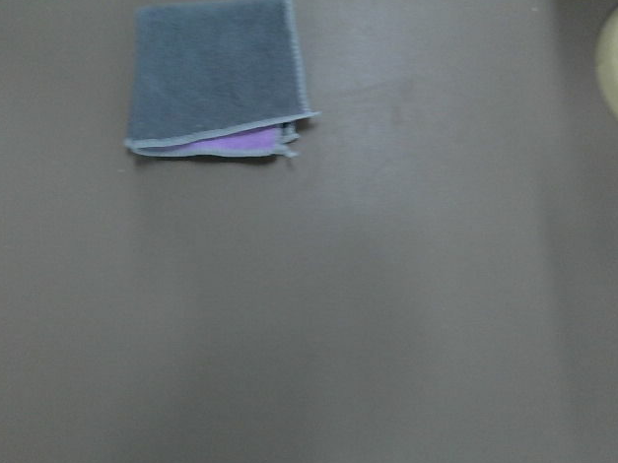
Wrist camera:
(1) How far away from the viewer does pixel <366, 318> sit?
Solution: 31.2 cm
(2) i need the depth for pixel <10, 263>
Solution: 32.3 cm
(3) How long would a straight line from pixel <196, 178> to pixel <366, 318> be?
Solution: 15.8 cm
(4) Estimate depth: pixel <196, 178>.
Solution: 33.6 cm
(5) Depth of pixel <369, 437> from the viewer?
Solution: 29.5 cm
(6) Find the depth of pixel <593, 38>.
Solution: 35.6 cm
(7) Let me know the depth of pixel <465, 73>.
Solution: 35.1 cm
